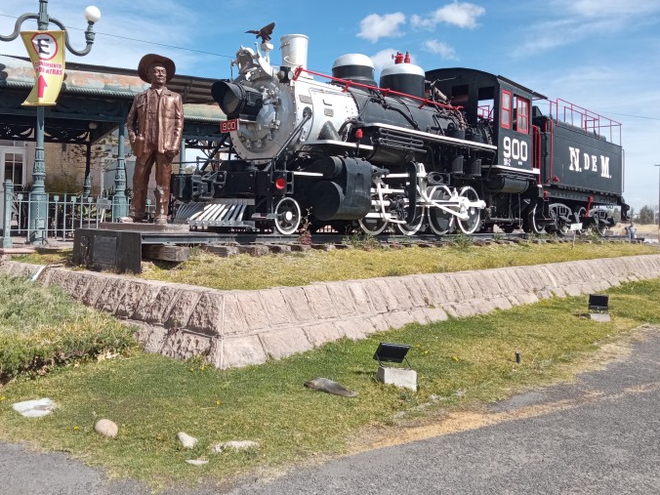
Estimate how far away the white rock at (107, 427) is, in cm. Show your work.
Edge pixels: (94, 428), (118, 428)
Actual span ≈ 16.3 cm
Span in pixels = 118 - 94 = 24 px
Focal length ≈ 630 px
Depth = focal length * actual span / span in pixels = 630 * 16.3 / 24 = 427.9 cm
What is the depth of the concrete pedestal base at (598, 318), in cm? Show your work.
Edge pixels: (588, 317), (610, 317)
Actual span ≈ 31.0 cm
Span in pixels = 610 - 588 = 22 px
Depth = focal length * actual span / span in pixels = 630 * 31.0 / 22 = 887.7 cm
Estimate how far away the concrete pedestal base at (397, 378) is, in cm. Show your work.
Edge pixels: (377, 372), (417, 381)
Actual span ≈ 35.0 cm
Span in pixels = sqrt((417 - 377)^2 + (381 - 372)^2) = 41 px
Depth = focal length * actual span / span in pixels = 630 * 35.0 / 41 = 537.8 cm
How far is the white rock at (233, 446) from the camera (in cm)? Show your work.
Edge pixels: (212, 447), (258, 443)
Actual span ≈ 29.6 cm
Span in pixels = sqrt((258 - 212)^2 + (447 - 443)^2) = 46 px
Depth = focal length * actual span / span in pixels = 630 * 29.6 / 46 = 405.4 cm
